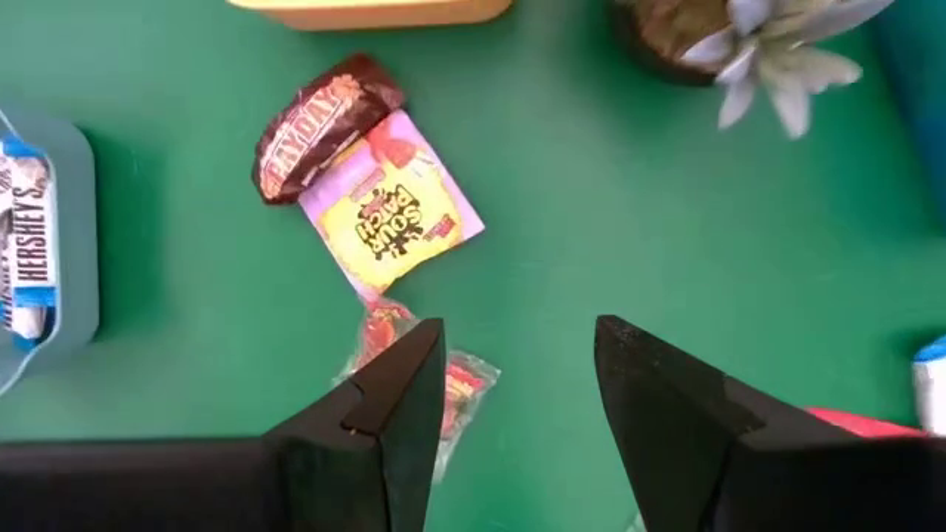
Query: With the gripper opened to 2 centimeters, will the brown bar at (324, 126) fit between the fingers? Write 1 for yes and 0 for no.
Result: 0
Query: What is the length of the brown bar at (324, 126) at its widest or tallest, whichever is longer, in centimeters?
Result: approx. 9.3 centimeters
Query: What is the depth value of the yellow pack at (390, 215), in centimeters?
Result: approx. 26.5 centimeters
